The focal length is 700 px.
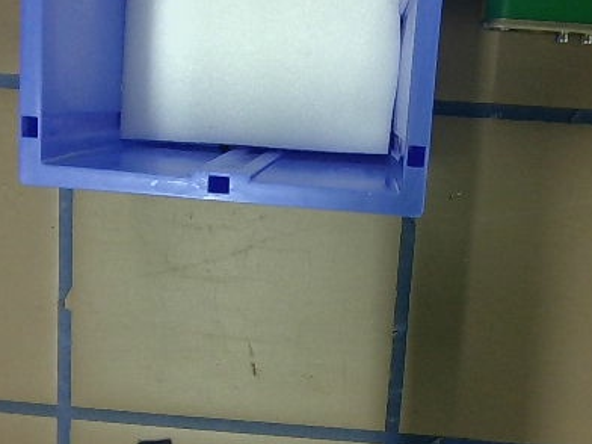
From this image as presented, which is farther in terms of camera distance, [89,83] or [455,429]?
[455,429]

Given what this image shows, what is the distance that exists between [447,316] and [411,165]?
180 millimetres

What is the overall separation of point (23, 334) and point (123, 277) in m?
0.087

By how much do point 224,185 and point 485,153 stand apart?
0.200 m

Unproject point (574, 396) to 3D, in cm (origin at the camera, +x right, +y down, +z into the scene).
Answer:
(19.4, 12.1, 48.0)

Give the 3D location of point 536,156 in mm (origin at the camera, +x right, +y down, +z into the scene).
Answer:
(160, -44, 455)

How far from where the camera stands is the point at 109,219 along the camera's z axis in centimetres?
49.6

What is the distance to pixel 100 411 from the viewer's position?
0.522 m

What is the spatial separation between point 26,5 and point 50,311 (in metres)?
0.247

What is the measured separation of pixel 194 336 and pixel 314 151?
162mm

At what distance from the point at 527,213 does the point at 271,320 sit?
0.191 metres

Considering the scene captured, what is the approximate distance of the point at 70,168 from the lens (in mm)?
349

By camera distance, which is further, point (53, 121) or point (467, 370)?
point (467, 370)

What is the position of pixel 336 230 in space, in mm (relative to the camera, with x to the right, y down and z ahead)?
(28, 6, 479)

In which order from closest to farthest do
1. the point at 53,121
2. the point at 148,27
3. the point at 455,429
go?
the point at 53,121
the point at 148,27
the point at 455,429

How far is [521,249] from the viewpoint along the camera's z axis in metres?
0.467

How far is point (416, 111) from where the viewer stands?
32.9 cm

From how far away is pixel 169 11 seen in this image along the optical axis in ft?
1.423

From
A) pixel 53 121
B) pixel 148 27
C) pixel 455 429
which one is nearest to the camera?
pixel 53 121

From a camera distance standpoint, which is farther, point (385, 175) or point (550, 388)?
point (550, 388)

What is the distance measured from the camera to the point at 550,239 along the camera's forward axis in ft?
1.520

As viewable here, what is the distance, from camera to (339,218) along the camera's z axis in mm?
477

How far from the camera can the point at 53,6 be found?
1.144 feet
